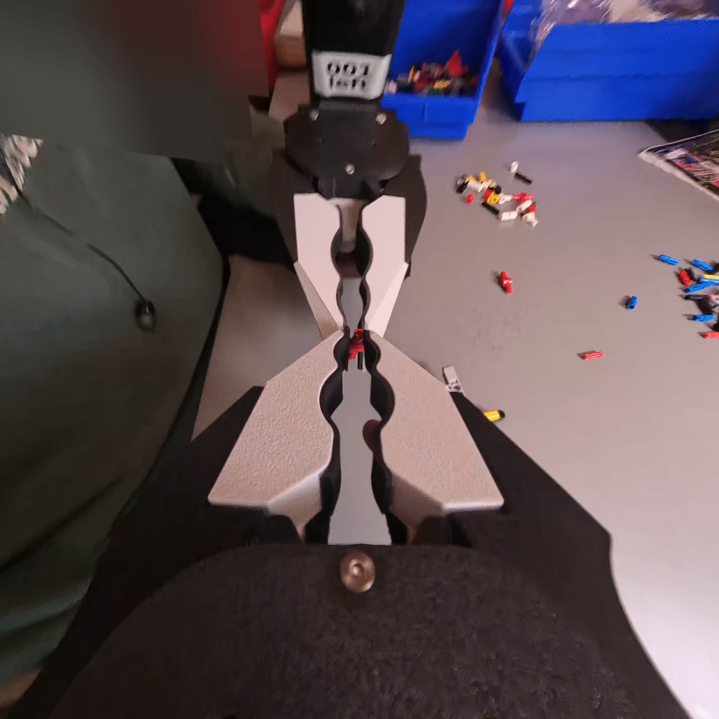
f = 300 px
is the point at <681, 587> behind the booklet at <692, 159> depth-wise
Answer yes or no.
no
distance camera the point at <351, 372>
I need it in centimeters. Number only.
24.8
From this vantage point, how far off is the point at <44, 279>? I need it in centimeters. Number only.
16.5
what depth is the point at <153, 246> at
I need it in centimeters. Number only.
23.2
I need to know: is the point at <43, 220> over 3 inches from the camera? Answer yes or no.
yes
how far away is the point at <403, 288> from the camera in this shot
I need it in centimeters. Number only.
29.3
